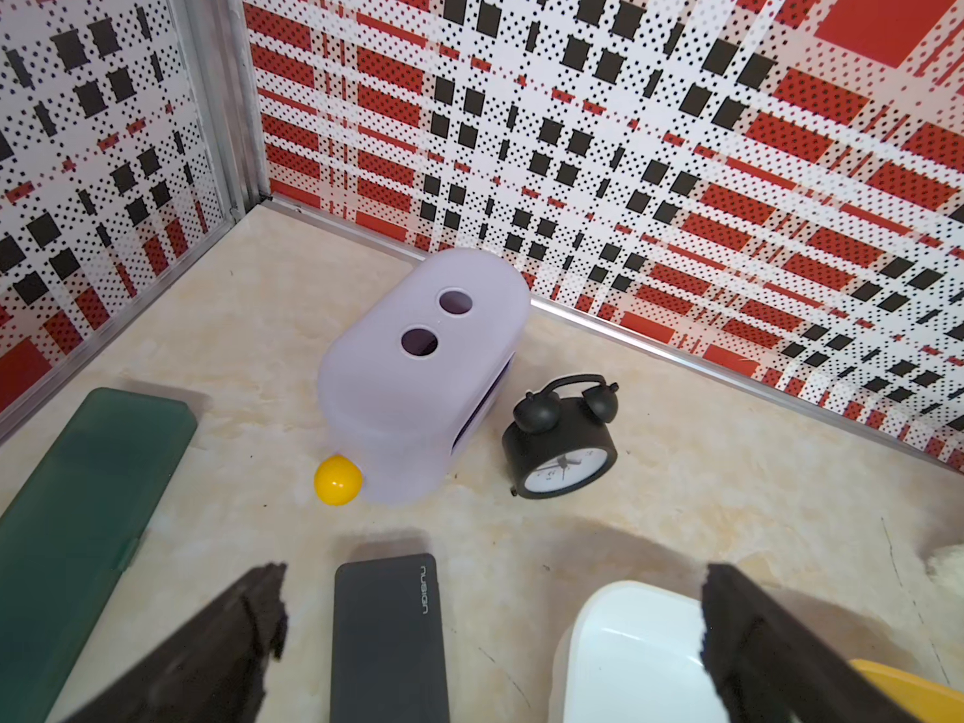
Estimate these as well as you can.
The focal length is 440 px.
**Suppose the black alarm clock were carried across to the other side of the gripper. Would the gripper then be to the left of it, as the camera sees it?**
no

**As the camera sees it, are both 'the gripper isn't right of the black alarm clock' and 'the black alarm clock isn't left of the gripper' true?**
yes

